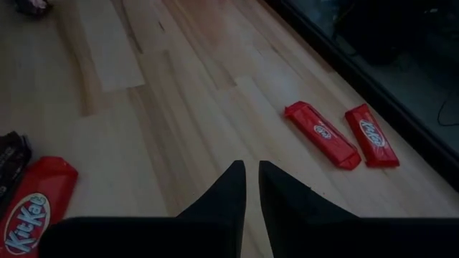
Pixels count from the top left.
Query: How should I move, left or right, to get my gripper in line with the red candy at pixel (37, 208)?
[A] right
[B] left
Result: [B] left
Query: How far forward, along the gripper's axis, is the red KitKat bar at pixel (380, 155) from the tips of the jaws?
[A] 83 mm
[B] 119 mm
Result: [B] 119 mm
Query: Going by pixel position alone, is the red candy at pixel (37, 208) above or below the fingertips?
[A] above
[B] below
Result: [B] below
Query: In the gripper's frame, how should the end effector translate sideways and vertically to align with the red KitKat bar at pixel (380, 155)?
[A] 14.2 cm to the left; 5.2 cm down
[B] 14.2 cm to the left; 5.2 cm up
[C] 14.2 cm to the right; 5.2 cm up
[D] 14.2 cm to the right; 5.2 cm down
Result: [D] 14.2 cm to the right; 5.2 cm down
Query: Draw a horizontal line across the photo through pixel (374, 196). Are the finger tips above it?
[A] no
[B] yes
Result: [B] yes
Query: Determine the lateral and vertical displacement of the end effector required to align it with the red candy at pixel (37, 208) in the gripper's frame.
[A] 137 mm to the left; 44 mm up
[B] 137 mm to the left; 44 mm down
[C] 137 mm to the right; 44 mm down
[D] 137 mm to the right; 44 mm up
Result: [B] 137 mm to the left; 44 mm down
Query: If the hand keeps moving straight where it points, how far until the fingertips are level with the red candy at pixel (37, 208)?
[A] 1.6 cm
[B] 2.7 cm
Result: [B] 2.7 cm
